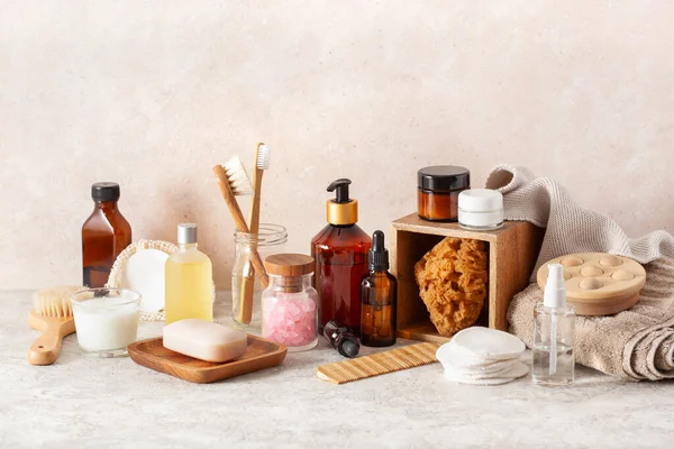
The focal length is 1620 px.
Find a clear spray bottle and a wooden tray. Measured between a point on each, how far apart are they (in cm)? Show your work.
Clear spray bottle: at (554, 333), depth ≈ 152.4 cm
Wooden tray: at (206, 368), depth ≈ 153.4 cm
Gap across the image ≈ 33.0 cm
Depth gap = 153.4 - 152.4 = 1.0 cm
Straight-line distance = sqrt(gap across the image^2 + depth gap^2) = sqrt(33.0^2 + 1.0^2) = 33.0 cm
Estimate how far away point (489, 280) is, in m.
1.63
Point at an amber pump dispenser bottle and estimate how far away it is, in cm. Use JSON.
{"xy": [340, 259], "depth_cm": 166.5}
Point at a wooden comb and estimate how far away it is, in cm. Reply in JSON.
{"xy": [379, 363], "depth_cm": 157.9}
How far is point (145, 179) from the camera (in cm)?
183.5
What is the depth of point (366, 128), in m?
1.79
